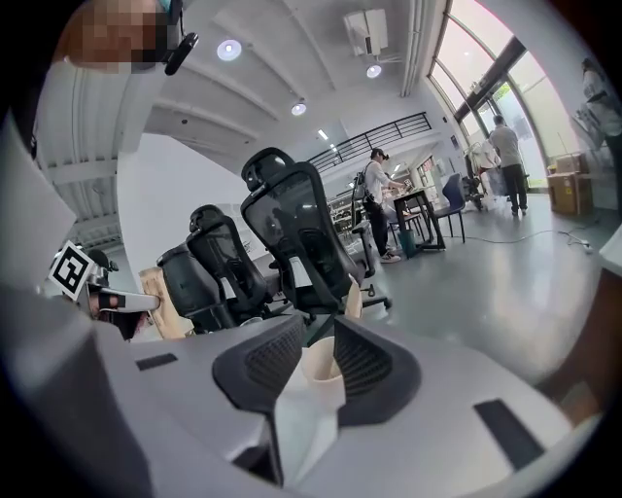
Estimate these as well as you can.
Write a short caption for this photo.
A gripper's wide-angle view of a bright, high-ceilinged workspace with office chairs and several people in the background.
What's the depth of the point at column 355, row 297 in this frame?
about 0.16 m
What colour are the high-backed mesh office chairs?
Black
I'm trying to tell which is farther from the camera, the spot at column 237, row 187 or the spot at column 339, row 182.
the spot at column 339, row 182
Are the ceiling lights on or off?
The round ceiling lights are on.
